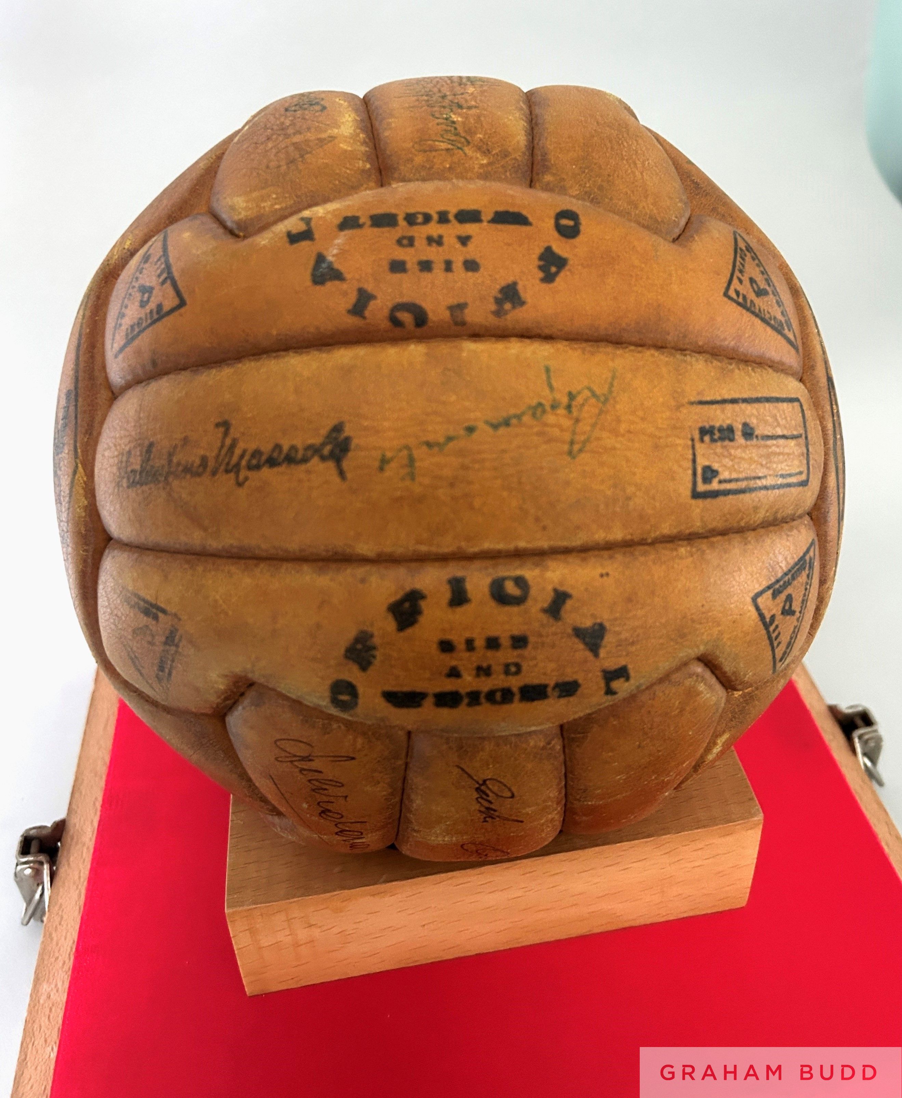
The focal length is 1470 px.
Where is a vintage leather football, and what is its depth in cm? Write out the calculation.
Pixel: (450, 467)
Opposite edges: (77, 324), (823, 610)
Span in the image = √((823 - 77)² + (610 - 324)²) = 799 px
Physical span ≈ 19.8 cm
Distance from the camera = focal length · physical span / span in the image = 1470 · 19.8 / 799 = 36.4 cm
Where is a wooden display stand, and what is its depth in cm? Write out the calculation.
Pixel: (481, 900)
Opposite edges: (230, 927), (757, 848)
Span in the image = √((757 - 230)² + (927 - 848)²) = 533 px
Physical span ≈ 16.6 cm
Distance from the camera = focal length · physical span / span in the image = 1470 · 16.6 / 533 = 45.8 cm
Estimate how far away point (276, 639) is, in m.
0.360
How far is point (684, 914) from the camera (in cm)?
48.3
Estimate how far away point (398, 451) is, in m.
0.344
